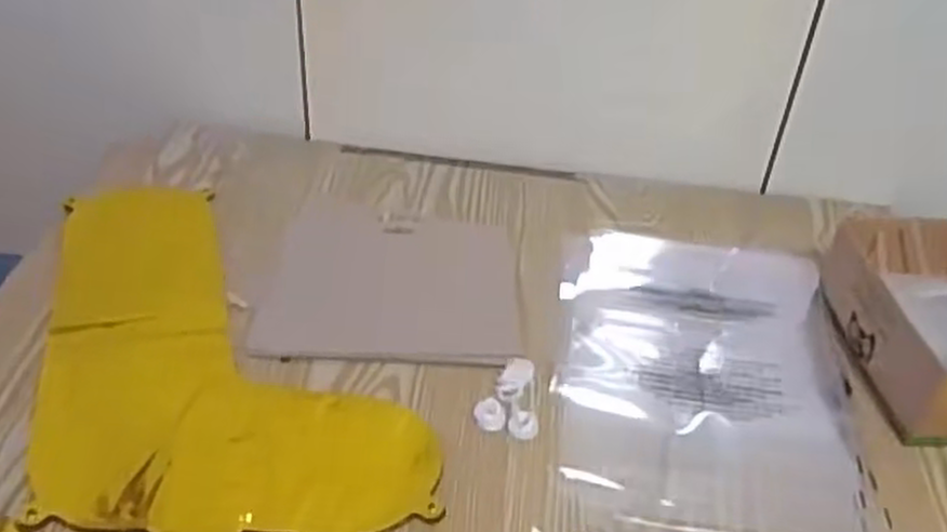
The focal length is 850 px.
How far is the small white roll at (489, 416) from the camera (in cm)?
57.2
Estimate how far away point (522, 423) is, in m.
0.56
